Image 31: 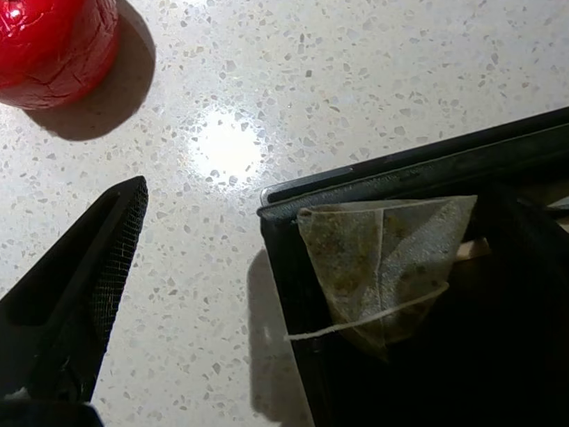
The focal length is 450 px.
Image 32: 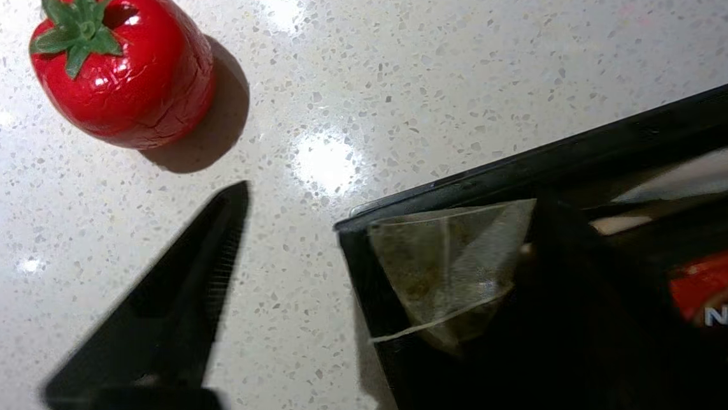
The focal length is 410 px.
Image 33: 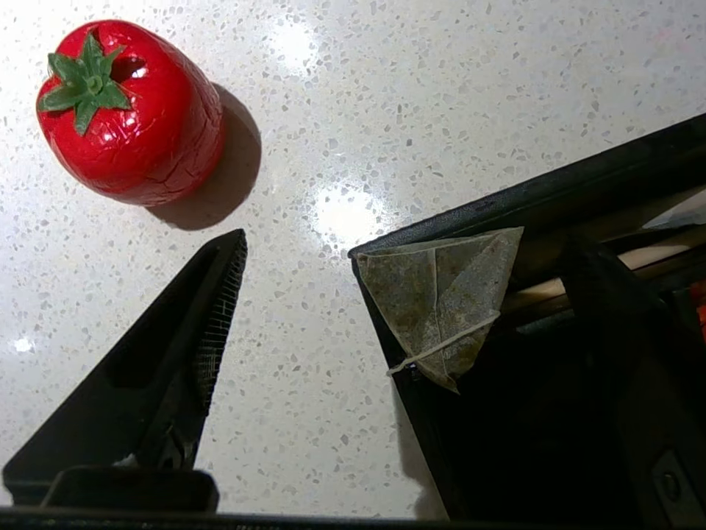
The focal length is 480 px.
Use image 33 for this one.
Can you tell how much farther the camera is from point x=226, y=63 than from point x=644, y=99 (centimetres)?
Approx. 4.9 cm.

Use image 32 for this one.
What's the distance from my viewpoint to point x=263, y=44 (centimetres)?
Approx. 22.5 cm.

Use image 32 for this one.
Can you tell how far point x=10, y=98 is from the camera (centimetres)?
Approx. 24.6 cm.

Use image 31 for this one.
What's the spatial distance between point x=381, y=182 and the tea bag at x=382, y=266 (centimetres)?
Approx. 2.2 cm.

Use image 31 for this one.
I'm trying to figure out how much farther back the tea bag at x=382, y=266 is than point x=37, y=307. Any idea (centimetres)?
Approx. 2.9 cm.

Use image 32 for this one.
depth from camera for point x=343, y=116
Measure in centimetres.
Approx. 21.5 cm.

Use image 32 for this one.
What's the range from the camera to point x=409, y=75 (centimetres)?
Approx. 21.2 cm.

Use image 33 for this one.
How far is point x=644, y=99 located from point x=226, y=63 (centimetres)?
Approx. 20.6 cm.

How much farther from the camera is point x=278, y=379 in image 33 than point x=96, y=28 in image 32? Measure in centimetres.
6.5 cm.

